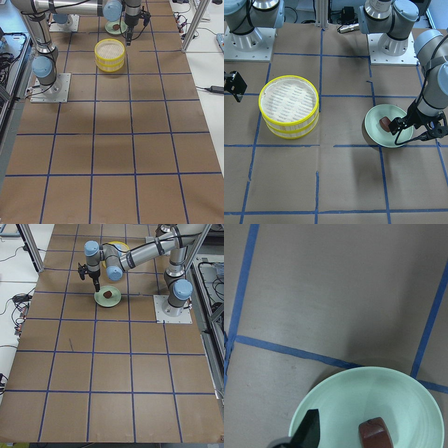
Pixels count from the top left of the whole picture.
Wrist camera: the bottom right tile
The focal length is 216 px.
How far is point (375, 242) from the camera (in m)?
0.264
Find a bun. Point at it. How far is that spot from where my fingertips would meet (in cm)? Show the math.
Where the fingertips would meet: at (384, 414), depth ~ 16.0 cm
Bun: at (375, 435), depth ~ 25.3 cm
Ahead = object depth - fingertip depth = 25.3 - 16.0 = 9.3 cm
Right of the fingertips ~ -0.3 cm
Down from the fingertips ~ 5.8 cm
Distance = sqrt(ahead**2 + right**2 + down**2) = sqrt(9.3**2 + (-0.3)**2 + 5.8**2) = 11.0 cm
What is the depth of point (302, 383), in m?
0.283
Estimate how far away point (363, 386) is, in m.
0.283
